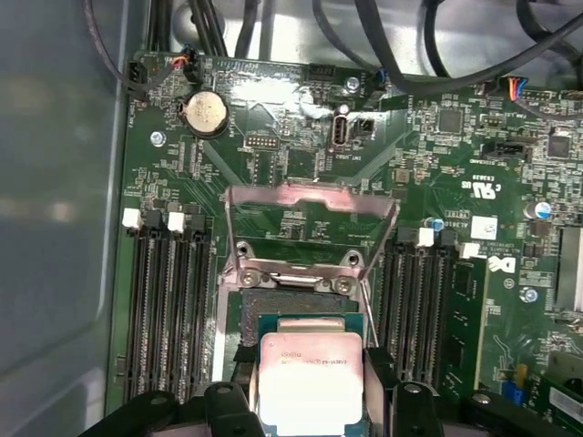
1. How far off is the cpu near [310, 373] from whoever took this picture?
14.2 centimeters.
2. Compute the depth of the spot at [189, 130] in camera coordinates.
18.1 centimeters.
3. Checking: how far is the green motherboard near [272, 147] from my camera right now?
18.2 centimeters.
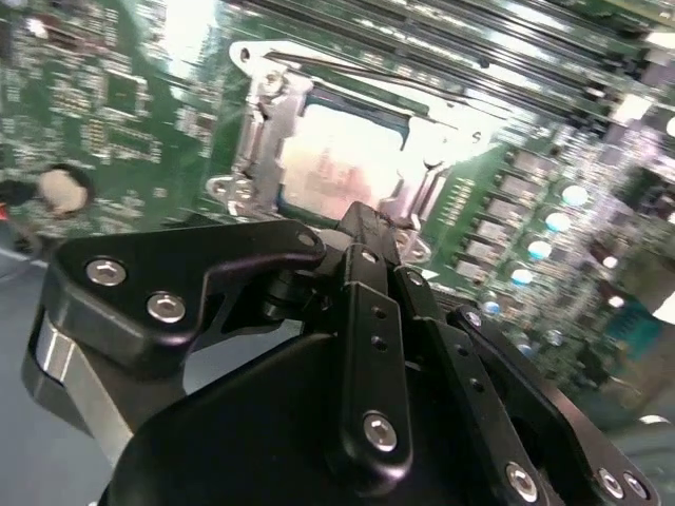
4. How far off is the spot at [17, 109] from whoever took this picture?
17.6 centimeters.
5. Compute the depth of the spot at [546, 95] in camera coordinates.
15.6 centimeters.
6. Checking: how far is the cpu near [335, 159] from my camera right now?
16.8 centimeters.
